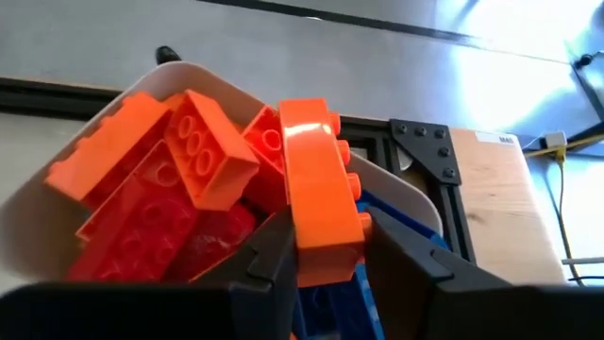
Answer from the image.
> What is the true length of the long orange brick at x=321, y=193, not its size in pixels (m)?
0.074
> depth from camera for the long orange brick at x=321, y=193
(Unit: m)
0.103
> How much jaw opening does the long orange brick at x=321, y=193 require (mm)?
25
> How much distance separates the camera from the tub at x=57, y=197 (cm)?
15.5
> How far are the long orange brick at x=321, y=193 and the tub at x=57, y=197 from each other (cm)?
14.2
